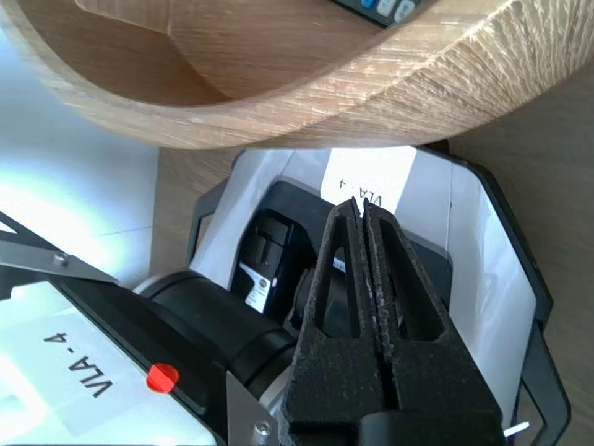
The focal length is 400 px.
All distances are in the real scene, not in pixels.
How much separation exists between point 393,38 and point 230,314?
305mm

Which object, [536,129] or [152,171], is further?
[152,171]

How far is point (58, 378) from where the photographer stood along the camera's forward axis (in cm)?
23.7

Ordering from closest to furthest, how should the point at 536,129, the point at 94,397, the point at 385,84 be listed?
the point at 385,84
the point at 94,397
the point at 536,129

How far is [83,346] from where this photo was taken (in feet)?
0.85

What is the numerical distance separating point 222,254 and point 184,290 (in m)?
0.31

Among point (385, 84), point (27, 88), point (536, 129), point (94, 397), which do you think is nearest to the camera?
point (385, 84)

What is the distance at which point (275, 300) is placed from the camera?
0.69 m

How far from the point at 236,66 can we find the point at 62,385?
0.735ft

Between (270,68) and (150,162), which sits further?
(150,162)

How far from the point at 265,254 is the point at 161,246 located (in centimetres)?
66.7

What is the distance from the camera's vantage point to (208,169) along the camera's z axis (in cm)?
104.8

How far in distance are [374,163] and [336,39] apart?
0.955ft

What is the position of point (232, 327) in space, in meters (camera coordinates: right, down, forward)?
(-0.055, 0.092, 0.350)

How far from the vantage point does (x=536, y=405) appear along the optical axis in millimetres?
478

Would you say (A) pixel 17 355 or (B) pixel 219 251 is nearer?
(A) pixel 17 355

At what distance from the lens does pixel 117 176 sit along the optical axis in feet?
3.52

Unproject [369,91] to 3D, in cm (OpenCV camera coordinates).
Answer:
(2.0, -3.6, 11.0)

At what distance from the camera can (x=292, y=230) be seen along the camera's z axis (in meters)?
0.63

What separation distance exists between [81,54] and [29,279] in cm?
18.8

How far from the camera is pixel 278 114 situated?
0.13 metres

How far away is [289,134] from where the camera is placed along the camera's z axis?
0.424 ft

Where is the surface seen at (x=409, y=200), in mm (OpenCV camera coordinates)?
(143, -28, 497)
